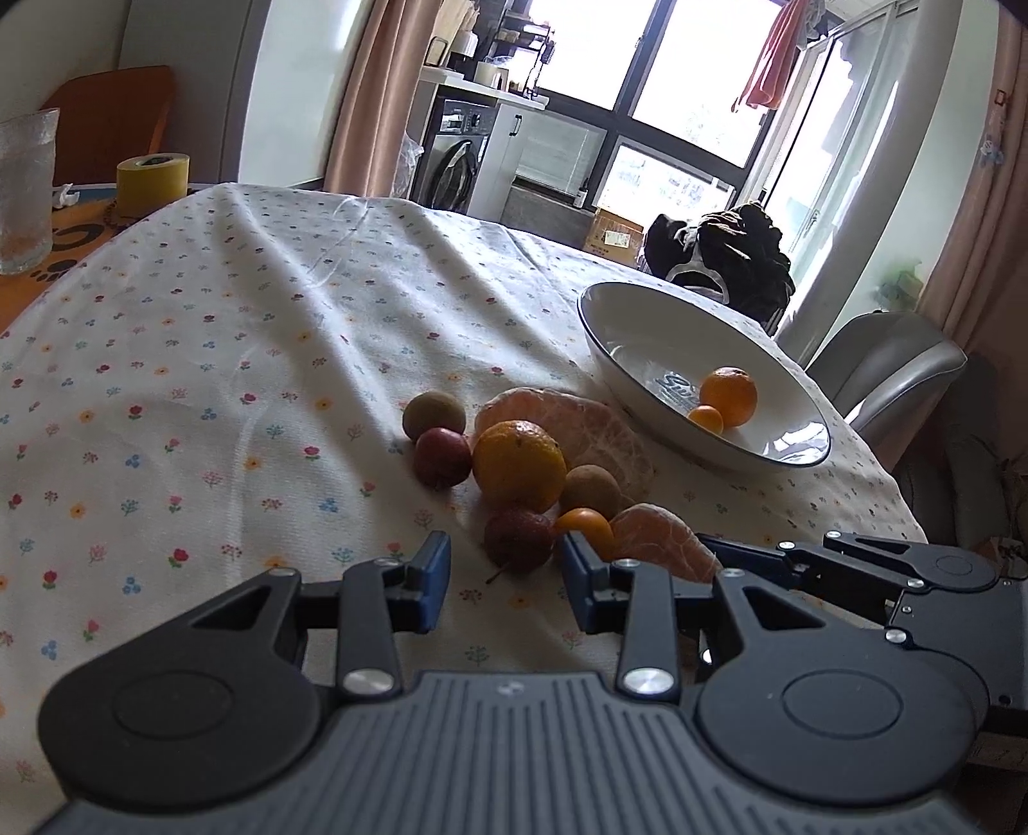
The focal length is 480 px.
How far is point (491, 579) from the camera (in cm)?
16.9
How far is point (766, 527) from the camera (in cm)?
24.5
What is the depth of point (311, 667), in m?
0.126
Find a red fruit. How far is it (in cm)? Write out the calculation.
Pixel: (518, 538)
Edges: (510, 573), (525, 511)
Apparent size = √((525 − 510)² + (573 − 511)²) = 64 px
Real size ≈ 2.4 cm
Depth = focal length × real size / apparent size = 480 × 2.4 / 64 = 18.0 cm
